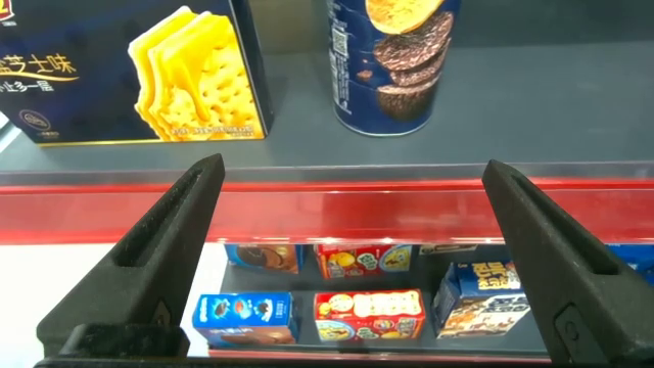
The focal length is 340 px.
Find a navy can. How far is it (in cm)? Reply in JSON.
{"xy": [389, 34], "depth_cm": 15.8}
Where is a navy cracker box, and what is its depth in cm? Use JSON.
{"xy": [480, 301], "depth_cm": 39.4}
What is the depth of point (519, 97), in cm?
22.4
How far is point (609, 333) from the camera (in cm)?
6.7
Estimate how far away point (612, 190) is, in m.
0.184
